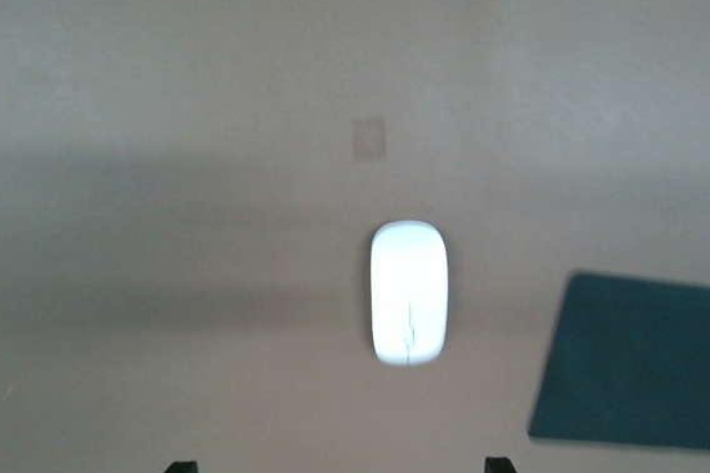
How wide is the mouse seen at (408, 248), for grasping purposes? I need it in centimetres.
5.8
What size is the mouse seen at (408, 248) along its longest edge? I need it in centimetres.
11.5
